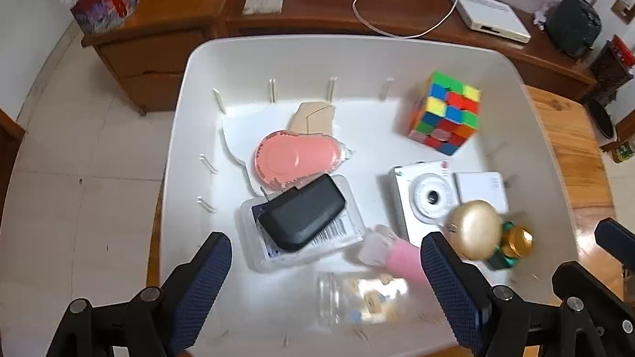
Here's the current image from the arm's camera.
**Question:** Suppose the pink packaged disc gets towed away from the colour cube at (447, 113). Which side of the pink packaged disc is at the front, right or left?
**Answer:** left

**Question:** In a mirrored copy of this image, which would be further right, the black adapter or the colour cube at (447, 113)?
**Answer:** the black adapter

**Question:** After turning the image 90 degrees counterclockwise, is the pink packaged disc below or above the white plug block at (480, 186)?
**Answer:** below

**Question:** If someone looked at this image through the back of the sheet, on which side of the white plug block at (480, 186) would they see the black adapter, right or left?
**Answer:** right

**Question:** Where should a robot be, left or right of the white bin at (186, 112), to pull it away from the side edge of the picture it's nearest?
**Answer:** right

